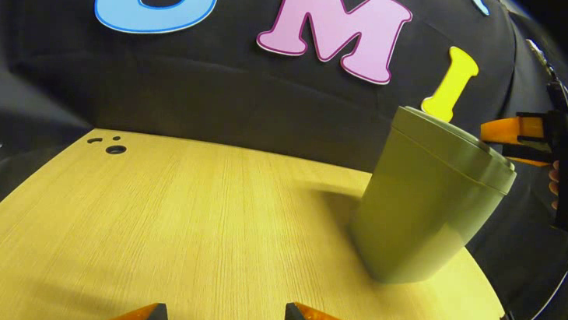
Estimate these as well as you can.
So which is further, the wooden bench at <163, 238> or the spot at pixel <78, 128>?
The spot at pixel <78, 128> lies farther out.

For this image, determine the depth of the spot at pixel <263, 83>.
Somewhere near 594 mm.

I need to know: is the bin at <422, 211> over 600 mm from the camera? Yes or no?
no

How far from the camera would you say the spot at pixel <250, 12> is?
Approximately 482 mm.

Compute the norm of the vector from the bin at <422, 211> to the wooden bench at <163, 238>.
Around 390 mm.

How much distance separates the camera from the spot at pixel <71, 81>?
Depth: 453 mm.

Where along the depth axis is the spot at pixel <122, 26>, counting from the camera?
409 mm or so.

